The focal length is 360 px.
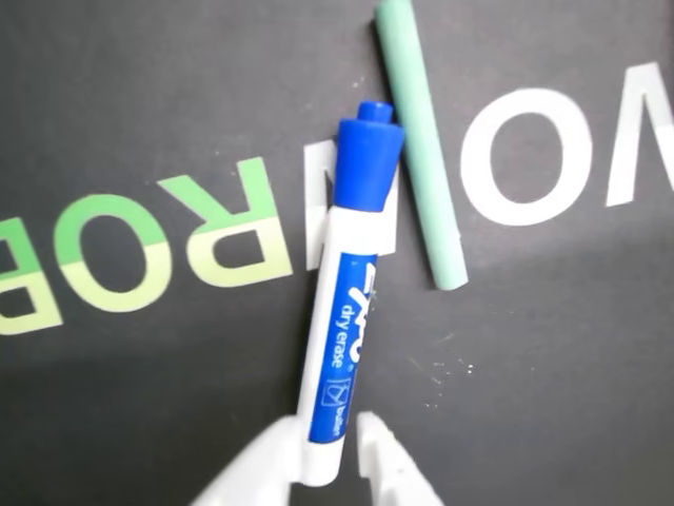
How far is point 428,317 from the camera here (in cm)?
12.4

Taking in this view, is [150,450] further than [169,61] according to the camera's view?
Yes

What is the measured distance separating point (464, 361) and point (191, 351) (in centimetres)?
9.6

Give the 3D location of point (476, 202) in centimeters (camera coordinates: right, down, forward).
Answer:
(4.4, -1.7, 11.4)

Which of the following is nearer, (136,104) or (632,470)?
(136,104)

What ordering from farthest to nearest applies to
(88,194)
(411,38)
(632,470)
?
(632,470)
(88,194)
(411,38)

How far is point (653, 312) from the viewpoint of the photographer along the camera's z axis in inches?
4.78

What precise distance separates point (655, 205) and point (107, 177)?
17.0cm

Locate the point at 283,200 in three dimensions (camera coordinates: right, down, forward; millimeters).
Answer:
(-16, -18, 115)

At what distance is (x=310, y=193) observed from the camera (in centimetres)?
11.4

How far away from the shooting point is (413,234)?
0.117m

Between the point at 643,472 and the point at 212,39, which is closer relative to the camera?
the point at 212,39

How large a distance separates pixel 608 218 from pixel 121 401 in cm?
17.7

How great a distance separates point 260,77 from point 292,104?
0.038ft

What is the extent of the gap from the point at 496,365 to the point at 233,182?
10.8cm

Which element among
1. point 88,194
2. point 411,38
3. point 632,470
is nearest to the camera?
point 411,38

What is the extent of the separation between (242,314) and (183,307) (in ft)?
0.066

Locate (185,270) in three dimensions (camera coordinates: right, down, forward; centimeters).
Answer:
(-5.0, 0.4, 12.2)

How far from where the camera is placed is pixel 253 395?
13.3 centimetres

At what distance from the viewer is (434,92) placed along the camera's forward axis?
0.348ft

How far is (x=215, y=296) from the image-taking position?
0.406 ft

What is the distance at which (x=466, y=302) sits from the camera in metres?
0.122

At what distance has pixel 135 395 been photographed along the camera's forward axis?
0.134 metres
